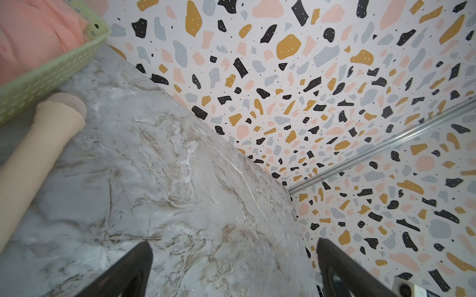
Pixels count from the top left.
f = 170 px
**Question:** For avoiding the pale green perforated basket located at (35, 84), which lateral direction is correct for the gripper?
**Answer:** right

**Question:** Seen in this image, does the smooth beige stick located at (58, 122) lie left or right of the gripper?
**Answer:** left

